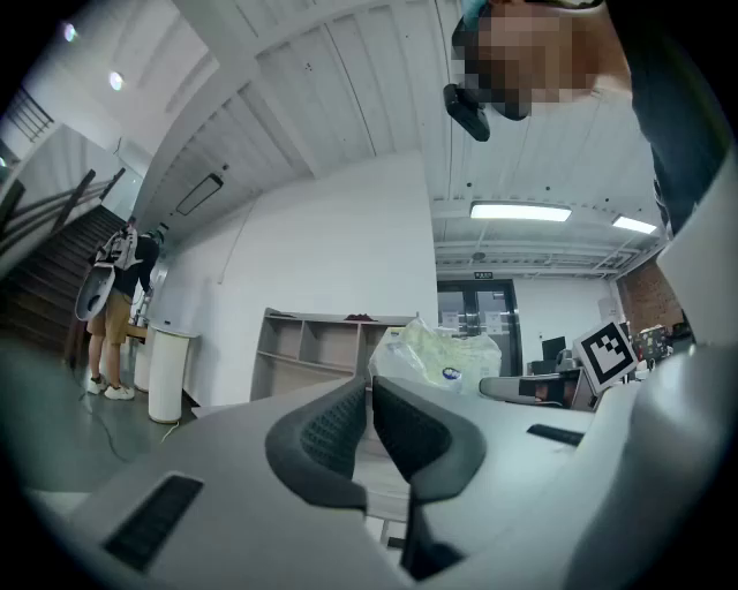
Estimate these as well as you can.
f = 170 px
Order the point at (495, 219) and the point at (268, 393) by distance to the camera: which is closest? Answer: the point at (268, 393)
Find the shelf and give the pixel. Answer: (313, 347)
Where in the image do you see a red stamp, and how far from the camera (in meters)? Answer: no red stamp in view
